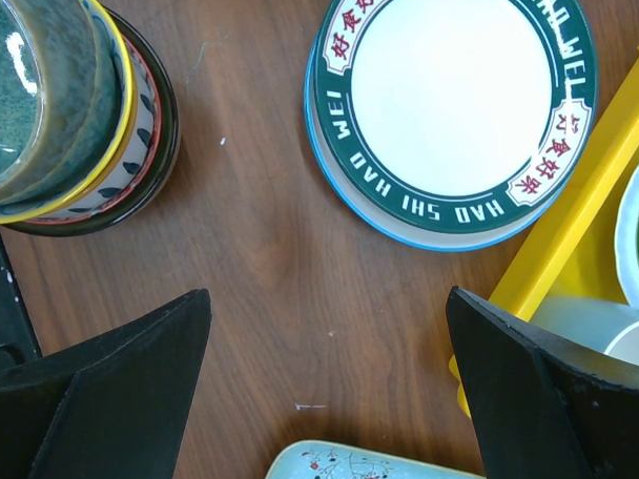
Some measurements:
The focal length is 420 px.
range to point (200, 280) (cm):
30.5
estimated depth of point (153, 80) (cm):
22.7
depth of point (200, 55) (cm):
29.1
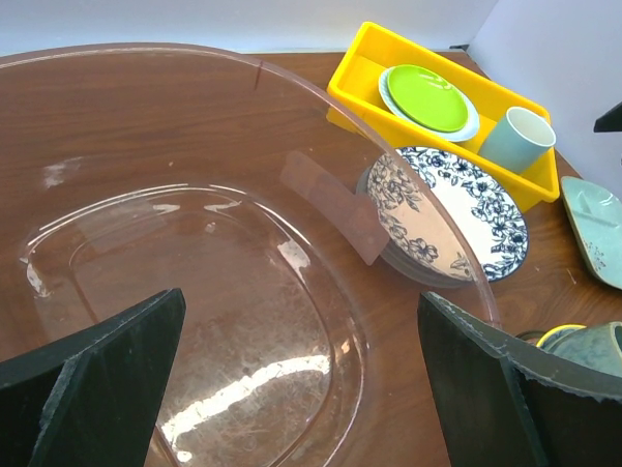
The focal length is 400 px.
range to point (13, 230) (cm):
38.4
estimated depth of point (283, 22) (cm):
66.7
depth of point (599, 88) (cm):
74.1
